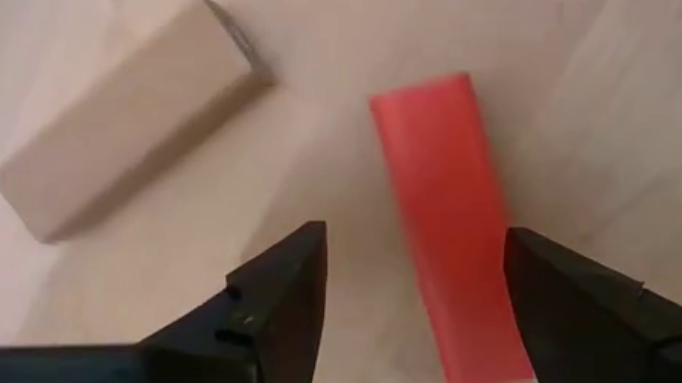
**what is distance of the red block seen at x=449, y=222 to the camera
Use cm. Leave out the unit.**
11.5

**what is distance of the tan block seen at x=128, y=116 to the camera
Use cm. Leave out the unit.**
12.6

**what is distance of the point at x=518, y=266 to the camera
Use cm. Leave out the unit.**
9.4

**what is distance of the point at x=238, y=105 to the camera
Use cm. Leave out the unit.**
13.2

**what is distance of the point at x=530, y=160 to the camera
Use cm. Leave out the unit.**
12.3

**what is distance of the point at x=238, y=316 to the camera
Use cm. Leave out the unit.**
6.9

